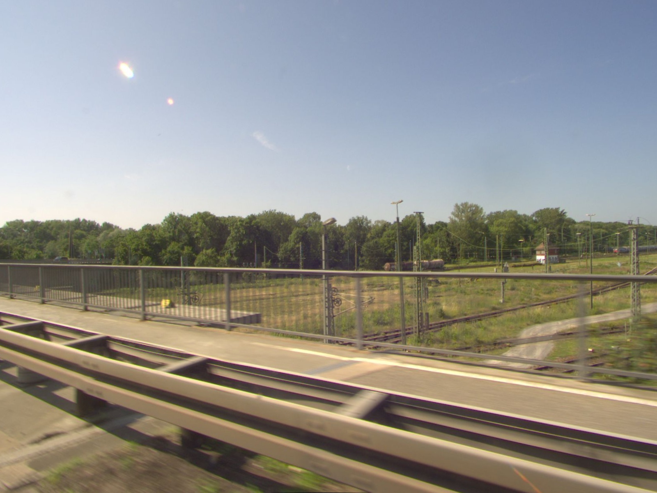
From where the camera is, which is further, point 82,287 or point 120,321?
point 82,287

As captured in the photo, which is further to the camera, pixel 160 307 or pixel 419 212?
pixel 419 212

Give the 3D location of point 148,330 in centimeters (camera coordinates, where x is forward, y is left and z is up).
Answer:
(659, 300, -133)

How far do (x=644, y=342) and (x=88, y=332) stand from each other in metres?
8.02

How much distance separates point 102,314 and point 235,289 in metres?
3.87

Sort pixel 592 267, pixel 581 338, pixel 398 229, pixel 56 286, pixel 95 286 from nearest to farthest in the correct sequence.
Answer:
1. pixel 95 286
2. pixel 56 286
3. pixel 398 229
4. pixel 581 338
5. pixel 592 267

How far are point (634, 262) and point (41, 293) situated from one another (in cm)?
4784

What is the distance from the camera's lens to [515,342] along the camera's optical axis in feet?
129

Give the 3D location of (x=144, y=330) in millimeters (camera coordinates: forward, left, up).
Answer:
(6569, 3038, -1328)

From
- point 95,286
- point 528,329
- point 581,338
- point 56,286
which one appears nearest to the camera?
point 95,286

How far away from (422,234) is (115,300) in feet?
183

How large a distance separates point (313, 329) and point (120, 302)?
3715cm

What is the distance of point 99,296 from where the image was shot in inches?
339

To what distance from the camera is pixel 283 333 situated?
142 feet

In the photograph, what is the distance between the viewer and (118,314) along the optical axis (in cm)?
809

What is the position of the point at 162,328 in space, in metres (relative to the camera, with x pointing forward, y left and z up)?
(6.62, 2.76, -1.32)

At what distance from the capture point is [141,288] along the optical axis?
24.8ft

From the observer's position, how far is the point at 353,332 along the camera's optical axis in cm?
4514

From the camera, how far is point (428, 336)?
40.1 meters

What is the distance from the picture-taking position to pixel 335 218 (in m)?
17.2

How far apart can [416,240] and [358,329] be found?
65.8ft

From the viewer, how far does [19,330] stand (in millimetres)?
4097

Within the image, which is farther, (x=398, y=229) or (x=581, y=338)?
(x=581, y=338)
